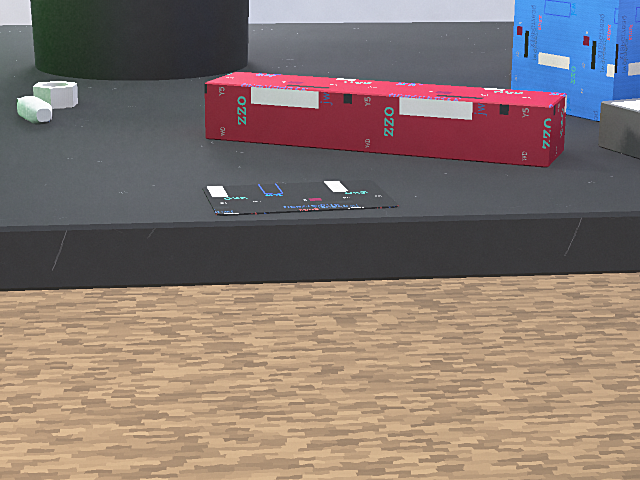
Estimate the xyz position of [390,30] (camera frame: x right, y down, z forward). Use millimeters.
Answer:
(67, -198, 1270)

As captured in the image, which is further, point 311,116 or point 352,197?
point 311,116

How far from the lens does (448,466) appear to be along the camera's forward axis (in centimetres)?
243.6

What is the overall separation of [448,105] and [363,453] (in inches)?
71.97

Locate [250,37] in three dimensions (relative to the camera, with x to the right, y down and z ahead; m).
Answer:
(-0.063, -0.183, 1.214)

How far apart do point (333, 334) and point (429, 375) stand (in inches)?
12.72

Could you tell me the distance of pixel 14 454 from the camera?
8.112ft

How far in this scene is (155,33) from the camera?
96.8 cm

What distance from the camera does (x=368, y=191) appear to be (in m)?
0.653

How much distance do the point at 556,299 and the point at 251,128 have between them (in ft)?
8.804

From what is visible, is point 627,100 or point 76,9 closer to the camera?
point 627,100

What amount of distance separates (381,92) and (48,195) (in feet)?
0.647

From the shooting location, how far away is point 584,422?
263.0cm

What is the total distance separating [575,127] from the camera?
0.817m

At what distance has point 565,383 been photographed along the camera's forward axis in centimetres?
282.5

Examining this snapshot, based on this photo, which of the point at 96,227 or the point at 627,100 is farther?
the point at 627,100

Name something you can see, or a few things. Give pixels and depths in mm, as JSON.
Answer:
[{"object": "box", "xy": [388, 117], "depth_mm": 733}, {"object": "plug", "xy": [34, 110], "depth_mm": 808}]

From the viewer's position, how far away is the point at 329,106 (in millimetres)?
743
